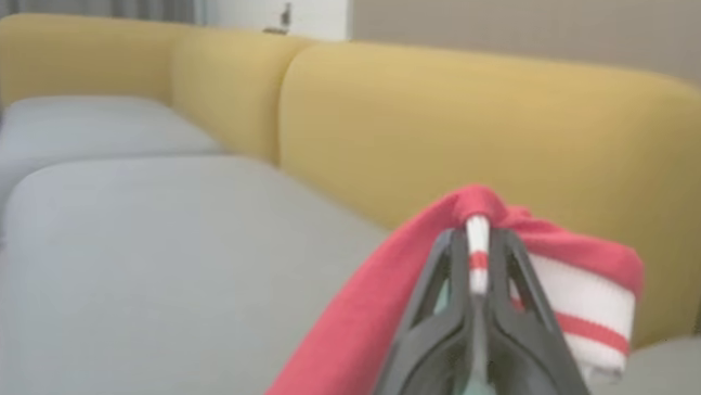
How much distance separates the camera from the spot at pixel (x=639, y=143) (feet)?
Approx. 2.0 ft
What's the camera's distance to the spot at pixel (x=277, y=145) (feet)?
Approx. 5.3 ft
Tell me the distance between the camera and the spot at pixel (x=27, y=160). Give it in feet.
Approx. 4.9 ft
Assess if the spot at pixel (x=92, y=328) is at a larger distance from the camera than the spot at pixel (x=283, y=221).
No
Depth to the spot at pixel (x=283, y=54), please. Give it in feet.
Approx. 5.2 ft
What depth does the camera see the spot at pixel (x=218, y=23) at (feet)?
Approx. 10.0 ft
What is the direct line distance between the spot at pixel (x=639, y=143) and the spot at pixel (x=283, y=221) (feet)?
Approx. 2.0 ft
